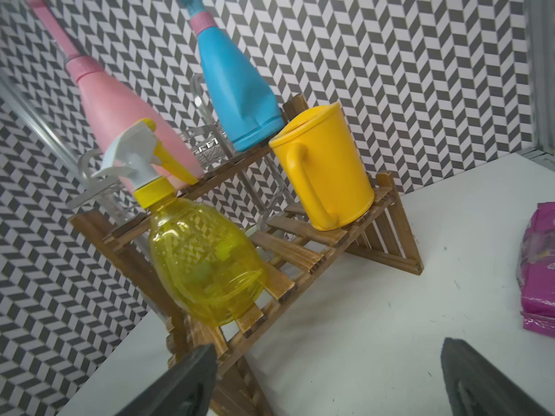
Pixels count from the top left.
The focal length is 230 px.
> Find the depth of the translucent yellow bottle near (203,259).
225 mm
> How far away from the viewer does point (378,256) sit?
380 mm
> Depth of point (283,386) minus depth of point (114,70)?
-355 mm
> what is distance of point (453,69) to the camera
449 mm
